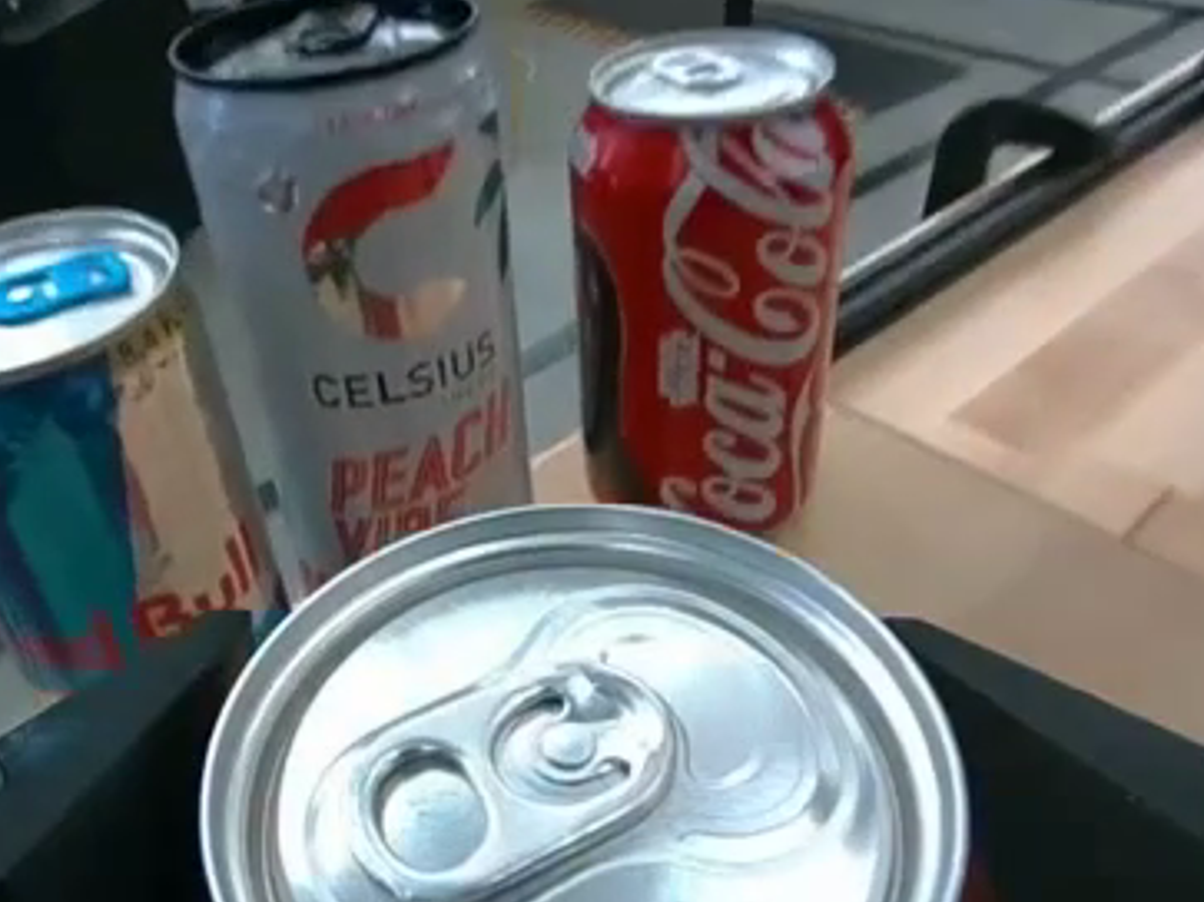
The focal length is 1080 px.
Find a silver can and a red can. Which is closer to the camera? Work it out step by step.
Silver can: at (585, 794), depth: about 7.9 cm
Red can: at (711, 154), depth: about 22.4 cm
Comparison: 7.9 < 22.4
Answer: silver can
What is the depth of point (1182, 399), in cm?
39.4
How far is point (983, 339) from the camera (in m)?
0.435
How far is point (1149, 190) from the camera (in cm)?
51.7
